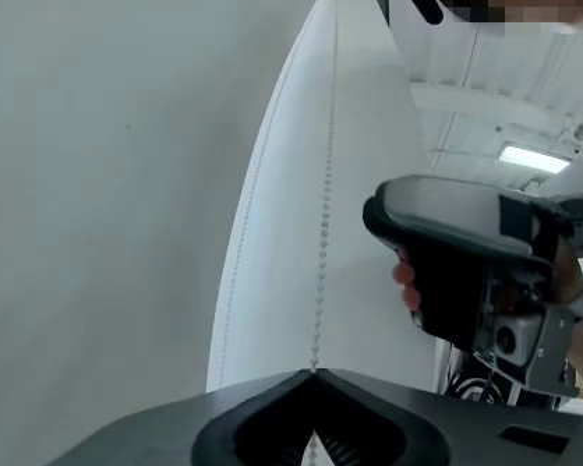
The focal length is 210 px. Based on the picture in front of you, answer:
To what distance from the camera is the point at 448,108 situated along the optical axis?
1.32m

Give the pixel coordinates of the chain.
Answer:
(322, 260)

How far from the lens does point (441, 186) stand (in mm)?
87

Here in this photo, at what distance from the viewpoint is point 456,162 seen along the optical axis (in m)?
1.88

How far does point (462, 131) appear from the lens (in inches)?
60.92

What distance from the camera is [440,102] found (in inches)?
51.52

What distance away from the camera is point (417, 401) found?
1.96 inches

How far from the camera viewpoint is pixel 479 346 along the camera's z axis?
0.326ft
